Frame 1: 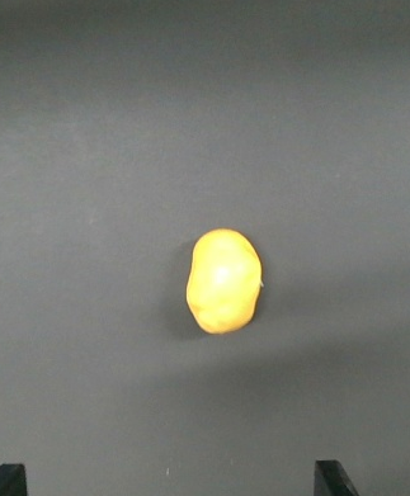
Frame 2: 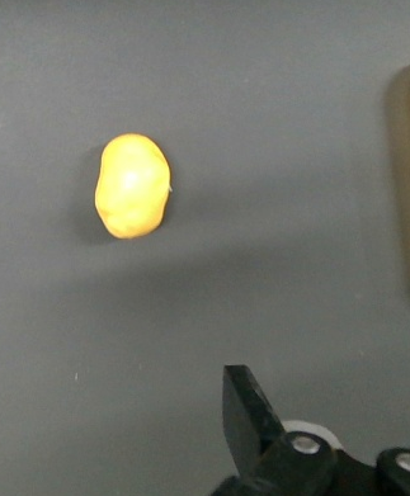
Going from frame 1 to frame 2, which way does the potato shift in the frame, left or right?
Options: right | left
left
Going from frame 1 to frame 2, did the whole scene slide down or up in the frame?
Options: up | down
up
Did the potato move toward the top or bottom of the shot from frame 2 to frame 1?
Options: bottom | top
bottom
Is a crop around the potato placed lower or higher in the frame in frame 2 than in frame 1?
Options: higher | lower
higher
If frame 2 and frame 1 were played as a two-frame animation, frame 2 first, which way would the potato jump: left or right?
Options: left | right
right
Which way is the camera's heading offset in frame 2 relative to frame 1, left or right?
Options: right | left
right
